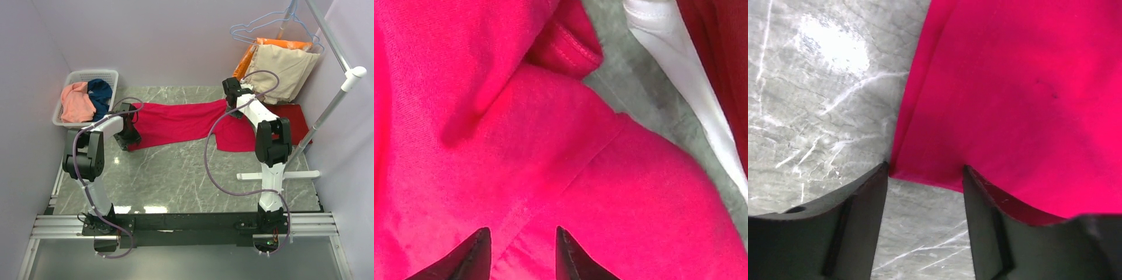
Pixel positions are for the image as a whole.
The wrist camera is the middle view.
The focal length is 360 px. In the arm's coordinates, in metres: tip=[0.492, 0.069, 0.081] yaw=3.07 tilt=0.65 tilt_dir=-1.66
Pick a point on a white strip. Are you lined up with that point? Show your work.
White strip: pixel (672, 52)
Spot straight below the gripper: (525, 209)
Offset right in the picture ≈ 0.076 m
Offset up in the picture ≈ 0.083 m
Picture right, in the arm's axes = (cos(yaw), sin(yaw)) = (cos(3.07), sin(3.07)) = (-0.997, 0.072)
Picture up, in the arm's axes = (-sin(yaw), cos(yaw)) = (-0.072, -0.997)
Move = offset right · picture right + offset up · picture up = 0.076 · (-0.997, 0.072) + 0.083 · (-0.072, -0.997) = (-0.082, -0.077) m
Target = tip + move = (0.492, 0.069) + (-0.082, -0.077) = (0.410, -0.008) m
Length of the move = √((-0.082)² + (-0.077)²) = 0.112 m
Lined up (within 0.02 m)? 0.112 ≥ 0.02, so no
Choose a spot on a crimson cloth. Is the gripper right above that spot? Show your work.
Crimson cloth: pixel (401, 141)
Spot straight below the gripper: (525, 209)
Offset right in the picture ≈ -0.061 m
Offset up in the picture ≈ 0.038 m
Picture right, in the arm's axes = (cos(yaw), sin(yaw)) = (cos(3.07), sin(3.07)) = (-0.997, 0.072)
Picture up, in the arm's axes = (-sin(yaw), cos(yaw)) = (-0.072, -0.997)
Move = offset right · picture right + offset up · picture up = -0.061 · (-0.997, 0.072) + 0.038 · (-0.072, -0.997) = (0.058, -0.042) m
Target = tip + move = (0.492, 0.069) + (0.058, -0.042) = (0.550, 0.027) m
Length of the move = √(0.058² + (-0.042)²) = 0.072 m
Lined up (within 0.02 m)? 0.072 ≥ 0.02, so no
